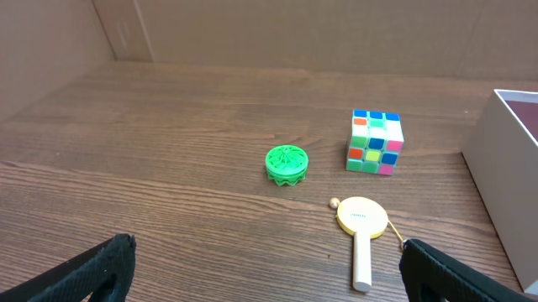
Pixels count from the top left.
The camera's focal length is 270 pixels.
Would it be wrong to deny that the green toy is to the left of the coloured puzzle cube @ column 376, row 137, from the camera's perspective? Yes.
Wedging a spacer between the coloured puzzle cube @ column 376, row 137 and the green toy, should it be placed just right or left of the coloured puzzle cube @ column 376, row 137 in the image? Left.
